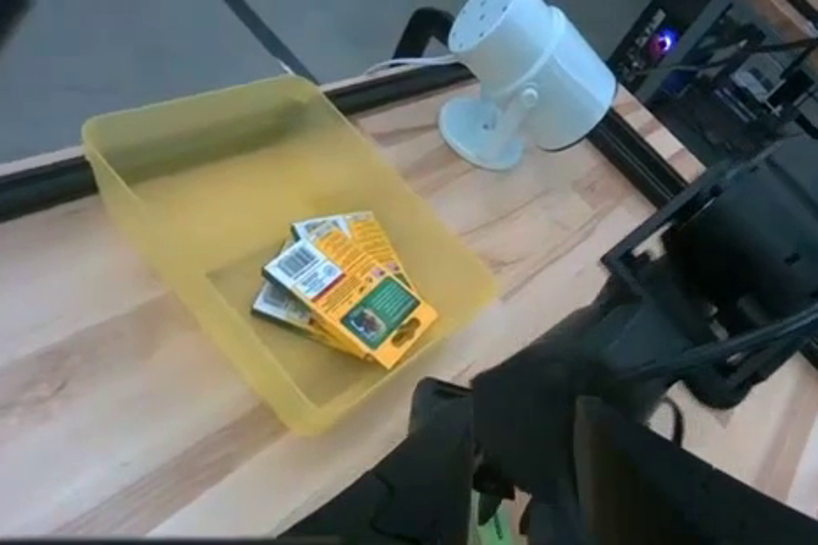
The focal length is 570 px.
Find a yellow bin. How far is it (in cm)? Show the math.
Location: (224, 164)
Edge pixels: (182, 300), (370, 144)
Apparent size = sqrt((370 - 182)^2 + (300 - 144)^2) = 244 px
Actual size ≈ 19.6 cm
Distance = focal length * actual size / apparent size = 570 * 19.6 / 244 = 45.8 cm
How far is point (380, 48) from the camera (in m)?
2.176
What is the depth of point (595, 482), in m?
0.093
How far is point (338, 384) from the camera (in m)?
0.424
